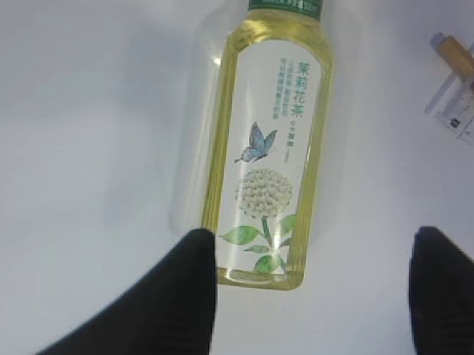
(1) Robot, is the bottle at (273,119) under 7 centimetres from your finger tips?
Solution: no
